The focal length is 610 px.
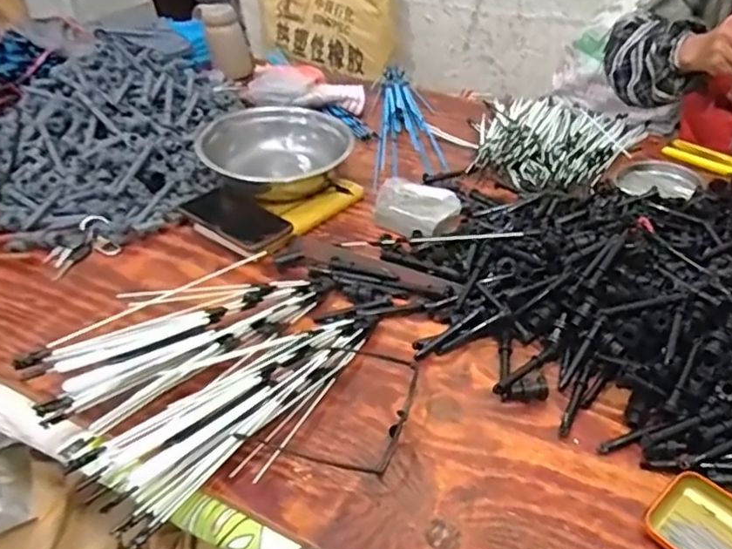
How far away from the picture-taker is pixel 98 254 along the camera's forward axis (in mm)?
934

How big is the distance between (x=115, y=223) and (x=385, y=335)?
1.542 feet

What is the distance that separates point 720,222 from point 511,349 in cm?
37.6

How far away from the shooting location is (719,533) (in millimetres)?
464

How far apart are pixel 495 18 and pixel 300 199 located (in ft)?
4.70

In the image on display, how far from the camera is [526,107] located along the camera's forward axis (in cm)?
112.1

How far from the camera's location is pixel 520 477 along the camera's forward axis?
541 mm

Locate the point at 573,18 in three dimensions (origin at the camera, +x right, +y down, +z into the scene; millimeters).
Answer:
(667, -810, 1905)

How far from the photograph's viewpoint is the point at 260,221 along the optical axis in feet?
3.48

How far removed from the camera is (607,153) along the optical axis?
39.21 inches

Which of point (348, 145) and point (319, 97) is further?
point (319, 97)

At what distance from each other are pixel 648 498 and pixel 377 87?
1.01 m

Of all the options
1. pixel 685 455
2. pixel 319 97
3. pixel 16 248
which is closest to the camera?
pixel 685 455

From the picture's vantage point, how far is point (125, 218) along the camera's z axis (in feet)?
3.24

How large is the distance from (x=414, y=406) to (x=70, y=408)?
1.123 ft

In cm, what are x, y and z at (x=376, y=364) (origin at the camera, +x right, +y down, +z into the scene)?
(1.5, 10.2, 68.5)

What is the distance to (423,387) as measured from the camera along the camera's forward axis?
64.7 cm

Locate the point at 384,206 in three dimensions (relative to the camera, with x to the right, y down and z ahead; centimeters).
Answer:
(3.1, -9.2, 86.3)

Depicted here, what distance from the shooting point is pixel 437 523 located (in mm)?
516

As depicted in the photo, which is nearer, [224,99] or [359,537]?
[359,537]

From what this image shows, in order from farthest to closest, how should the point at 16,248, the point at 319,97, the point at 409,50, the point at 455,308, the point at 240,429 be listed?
the point at 409,50 → the point at 319,97 → the point at 16,248 → the point at 455,308 → the point at 240,429

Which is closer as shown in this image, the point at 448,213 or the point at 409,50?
the point at 448,213

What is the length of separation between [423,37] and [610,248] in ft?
5.82
